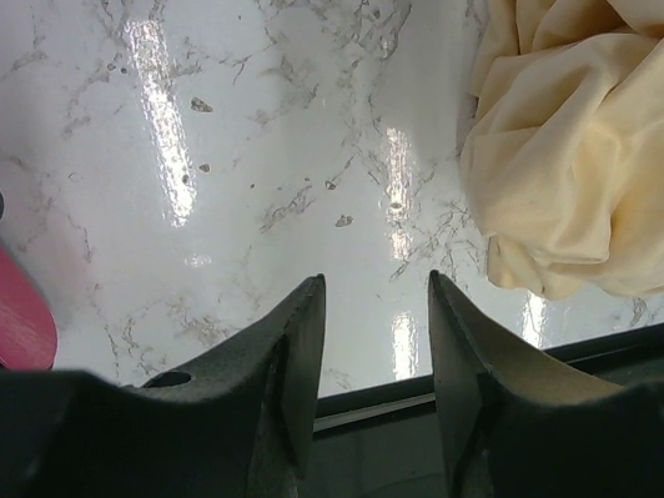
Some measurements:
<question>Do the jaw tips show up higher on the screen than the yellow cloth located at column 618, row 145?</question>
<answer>No</answer>
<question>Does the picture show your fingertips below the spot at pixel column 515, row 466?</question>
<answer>No</answer>
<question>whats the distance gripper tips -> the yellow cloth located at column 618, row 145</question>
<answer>Approx. 0.122 m</answer>
